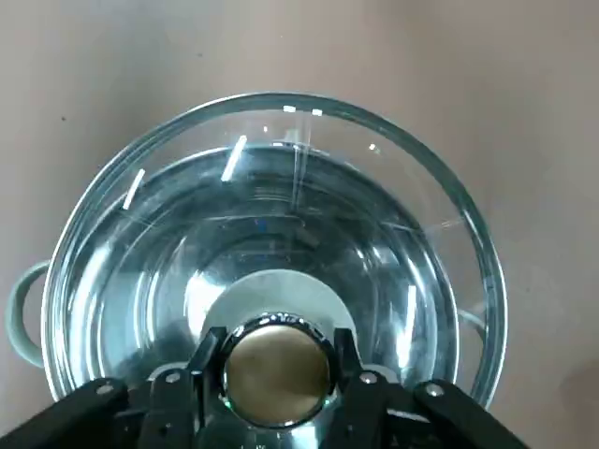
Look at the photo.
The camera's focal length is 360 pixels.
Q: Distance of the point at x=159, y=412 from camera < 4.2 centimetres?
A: No.
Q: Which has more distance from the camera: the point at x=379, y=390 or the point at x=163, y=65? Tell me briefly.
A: The point at x=163, y=65 is the farther one.
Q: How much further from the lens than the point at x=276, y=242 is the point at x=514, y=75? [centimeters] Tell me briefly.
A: I'd say 16.4 centimetres.
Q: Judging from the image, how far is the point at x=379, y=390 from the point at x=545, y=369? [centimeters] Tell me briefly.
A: Around 36.7 centimetres, point to point.
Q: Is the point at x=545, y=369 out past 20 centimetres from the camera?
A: Yes.
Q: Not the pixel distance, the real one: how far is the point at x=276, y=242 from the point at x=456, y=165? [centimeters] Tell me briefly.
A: They're about 24.4 centimetres apart.
